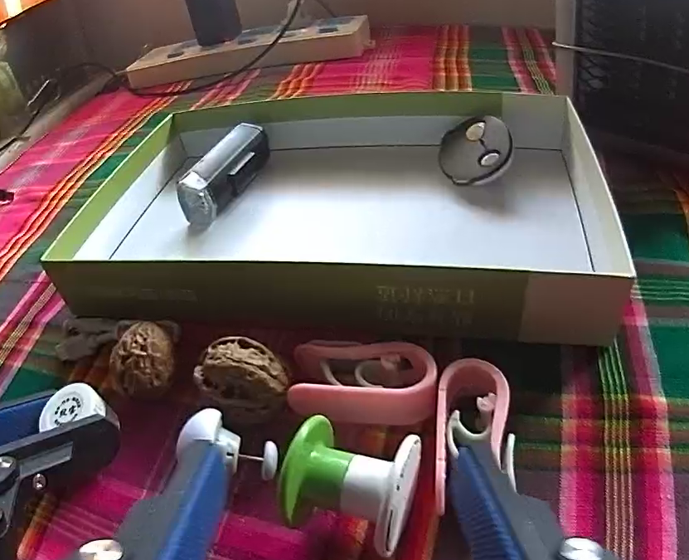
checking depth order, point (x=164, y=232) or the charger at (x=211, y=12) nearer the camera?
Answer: Point (x=164, y=232)
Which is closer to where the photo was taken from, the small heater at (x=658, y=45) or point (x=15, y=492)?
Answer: Point (x=15, y=492)
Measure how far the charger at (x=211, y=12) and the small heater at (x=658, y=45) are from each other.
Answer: 40.9 cm
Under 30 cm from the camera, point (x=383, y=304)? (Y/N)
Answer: Y
